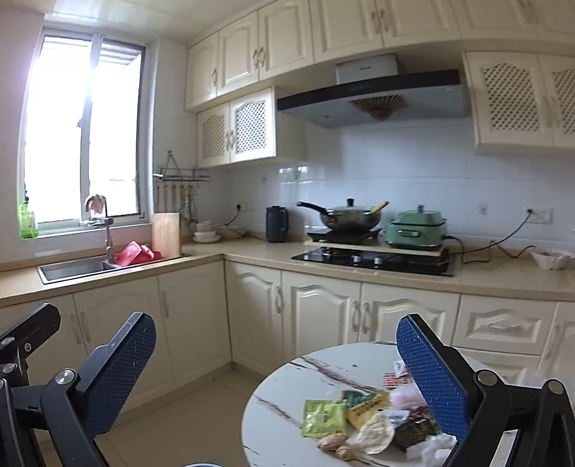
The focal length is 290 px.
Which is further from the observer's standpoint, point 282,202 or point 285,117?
point 282,202

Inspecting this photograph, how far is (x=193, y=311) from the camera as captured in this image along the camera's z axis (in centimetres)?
141.2

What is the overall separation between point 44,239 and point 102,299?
0.626 metres

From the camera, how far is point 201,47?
1741mm

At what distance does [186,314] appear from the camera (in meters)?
1.372

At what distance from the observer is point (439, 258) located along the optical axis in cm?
115.6

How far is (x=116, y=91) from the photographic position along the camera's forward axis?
5.210ft

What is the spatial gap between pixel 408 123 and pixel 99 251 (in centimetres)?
191.5

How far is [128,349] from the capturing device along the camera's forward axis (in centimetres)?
8.3

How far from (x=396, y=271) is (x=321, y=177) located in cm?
89.5

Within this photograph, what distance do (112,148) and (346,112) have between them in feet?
4.927

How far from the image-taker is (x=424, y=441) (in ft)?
1.075

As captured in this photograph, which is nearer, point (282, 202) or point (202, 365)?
point (202, 365)

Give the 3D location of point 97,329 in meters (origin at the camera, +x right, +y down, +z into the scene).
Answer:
(-0.794, 0.409, 0.977)

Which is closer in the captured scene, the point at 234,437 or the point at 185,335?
the point at 234,437

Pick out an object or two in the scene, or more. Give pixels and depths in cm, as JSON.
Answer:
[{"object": "round bench", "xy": [290, 445], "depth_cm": 37.6}]

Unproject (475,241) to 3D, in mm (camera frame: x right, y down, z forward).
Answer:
(984, 42, 1283)

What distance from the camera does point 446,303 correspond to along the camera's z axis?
0.916m
